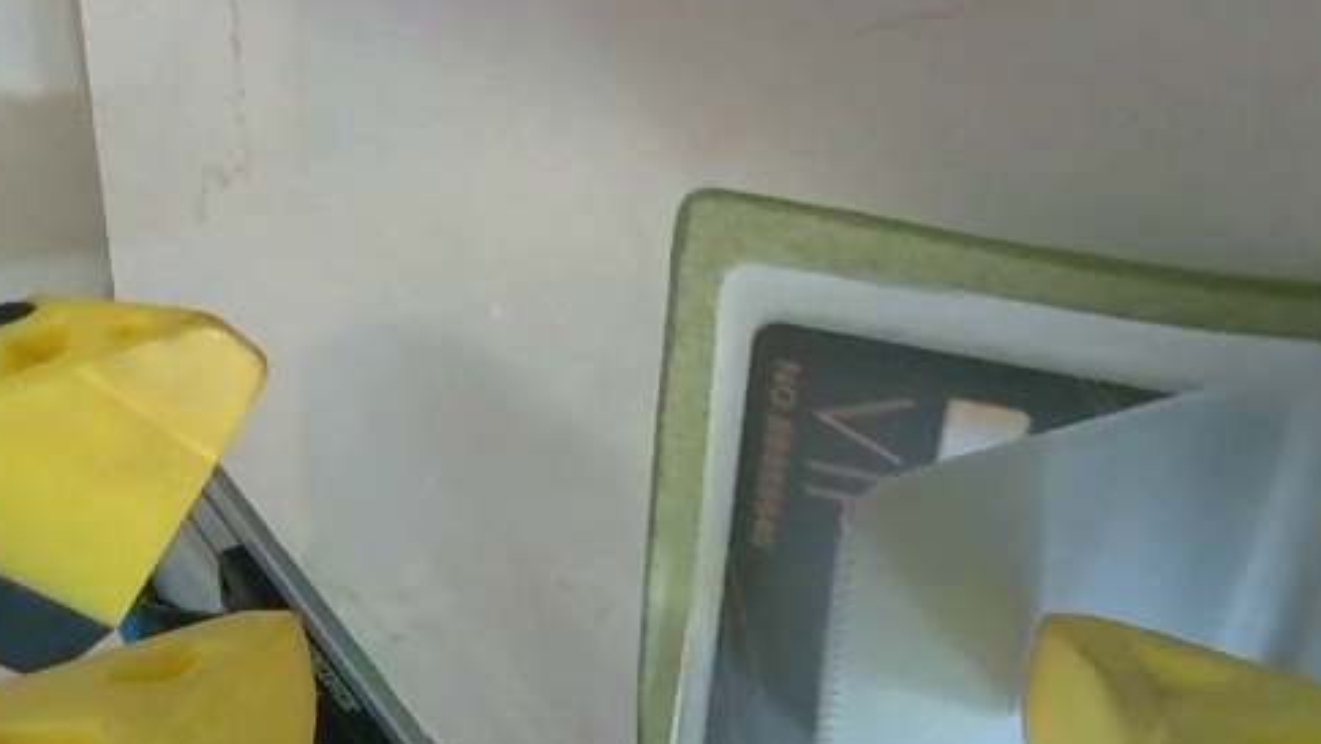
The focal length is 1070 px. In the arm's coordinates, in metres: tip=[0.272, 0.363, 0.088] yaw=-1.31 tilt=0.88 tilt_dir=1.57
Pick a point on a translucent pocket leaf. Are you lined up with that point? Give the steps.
Translucent pocket leaf: at (946, 677)
Going straight down, the gripper lands at: (884, 552)
Gap right in the picture ≈ 0.006 m
Gap up in the picture ≈ -0.013 m
Picture right, in the arm's axes = (cos(yaw), sin(yaw)) = (cos(-1.31), sin(-1.31)) = (0.258, -0.966)
Picture up, in the arm's axes = (-sin(yaw), cos(yaw)) = (0.966, 0.258)
Move = gap right × picture right + gap up × picture up = 0.006 × (0.258, -0.966) + (-0.013) × (0.966, 0.258) = (-0.011, -0.009) m
New position = tip + move = (0.272, 0.363) + (-0.011, -0.009) = (0.261, 0.354) m
Length of the move = √((-0.011)² + (-0.009)²) = 0.014 m
Lined up (within 0.02 m)? 0.014 < 0.02, so yes
